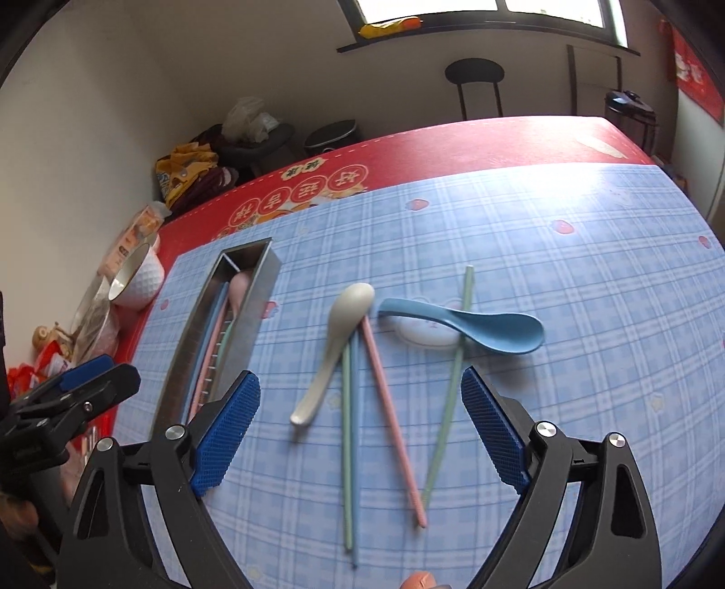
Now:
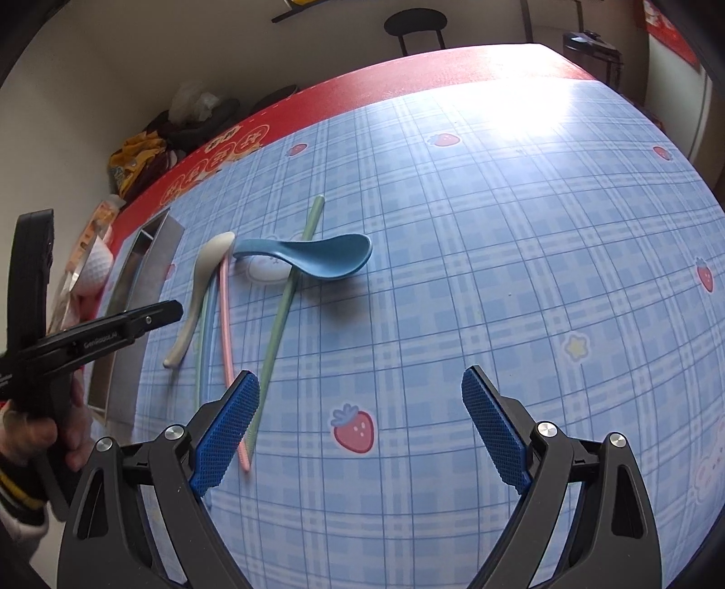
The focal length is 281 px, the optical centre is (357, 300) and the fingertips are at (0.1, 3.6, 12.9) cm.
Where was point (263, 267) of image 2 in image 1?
[417, 329]
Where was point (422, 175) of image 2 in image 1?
[554, 261]
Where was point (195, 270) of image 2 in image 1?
[329, 319]
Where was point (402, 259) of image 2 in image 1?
[553, 337]
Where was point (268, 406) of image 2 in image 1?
[444, 465]
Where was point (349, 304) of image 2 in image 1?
[517, 374]
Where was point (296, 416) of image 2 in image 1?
[475, 472]
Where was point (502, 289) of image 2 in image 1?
[617, 364]
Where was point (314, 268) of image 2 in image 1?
[491, 342]
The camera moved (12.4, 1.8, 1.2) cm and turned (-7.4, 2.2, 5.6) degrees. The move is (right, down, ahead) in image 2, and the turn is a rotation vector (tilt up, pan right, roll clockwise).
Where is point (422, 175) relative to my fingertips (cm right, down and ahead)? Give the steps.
In image 1: (554, 261)
Lens distortion: too large to triangulate
Depth ≈ 21.0 cm
Right of the camera ≈ 5.3 cm
Down from the camera ≈ -10.3 cm
Offset = (right, down, depth) − fingertips = (5.3, -10.3, 21.0) − (0.1, 3.6, 12.9) = (5.2, -13.9, 8.1) cm
Between the fingers? no
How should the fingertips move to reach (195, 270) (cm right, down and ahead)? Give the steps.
In image 1: (329, 319)
Lens distortion: too large to triangulate
Depth ≈ 23.8 cm
Right of the camera ≈ -15.7 cm
Down from the camera ≈ -2.9 cm
Offset = (right, down, depth) − fingertips = (-15.7, -2.9, 23.8) − (0.1, 3.6, 12.9) = (-15.8, -6.5, 10.9) cm
Between the fingers? no
